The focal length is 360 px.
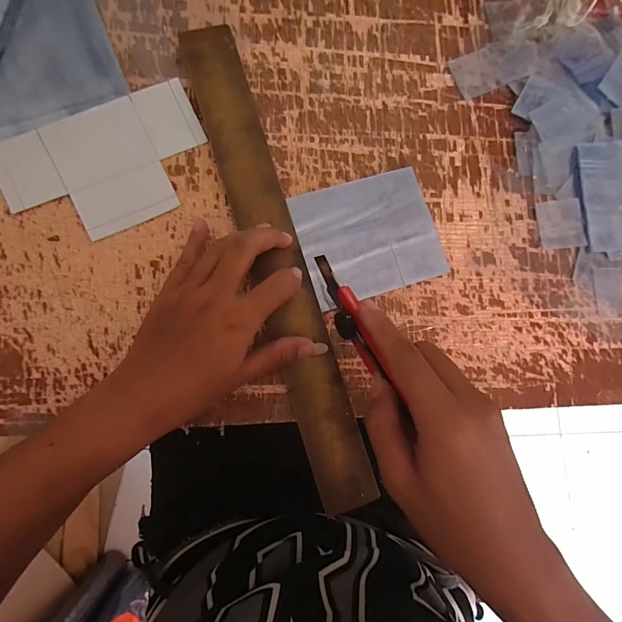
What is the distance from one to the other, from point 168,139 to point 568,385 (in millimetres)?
425

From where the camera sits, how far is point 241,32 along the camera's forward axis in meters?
0.336

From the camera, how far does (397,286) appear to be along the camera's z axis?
0.322 m

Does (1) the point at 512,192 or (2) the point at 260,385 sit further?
(1) the point at 512,192

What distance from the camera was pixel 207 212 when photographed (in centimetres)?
31.1

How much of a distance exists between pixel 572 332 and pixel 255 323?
0.300m

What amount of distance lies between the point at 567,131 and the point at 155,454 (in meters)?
0.615

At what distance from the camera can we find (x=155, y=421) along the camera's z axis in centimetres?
23.3

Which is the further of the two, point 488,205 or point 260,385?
point 488,205

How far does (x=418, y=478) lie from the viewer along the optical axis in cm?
20.2

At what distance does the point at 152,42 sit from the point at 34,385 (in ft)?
1.031

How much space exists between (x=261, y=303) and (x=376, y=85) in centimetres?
25.4

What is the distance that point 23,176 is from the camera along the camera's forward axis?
11.51 inches

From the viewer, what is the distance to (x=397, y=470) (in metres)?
0.211

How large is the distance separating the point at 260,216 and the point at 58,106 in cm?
19.2

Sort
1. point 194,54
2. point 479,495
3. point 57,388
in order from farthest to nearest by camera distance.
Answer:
point 194,54, point 57,388, point 479,495

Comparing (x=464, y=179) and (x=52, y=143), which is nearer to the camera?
(x=52, y=143)

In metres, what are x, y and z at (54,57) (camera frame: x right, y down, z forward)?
(-0.218, -0.215, 0.302)

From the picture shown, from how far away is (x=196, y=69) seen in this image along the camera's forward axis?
316 millimetres

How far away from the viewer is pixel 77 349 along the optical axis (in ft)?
0.941

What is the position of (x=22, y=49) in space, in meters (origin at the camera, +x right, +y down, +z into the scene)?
(-0.242, -0.219, 0.298)

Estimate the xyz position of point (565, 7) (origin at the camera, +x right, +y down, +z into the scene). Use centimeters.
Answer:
(26.7, -31.9, 37.4)

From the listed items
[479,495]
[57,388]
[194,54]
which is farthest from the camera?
[194,54]
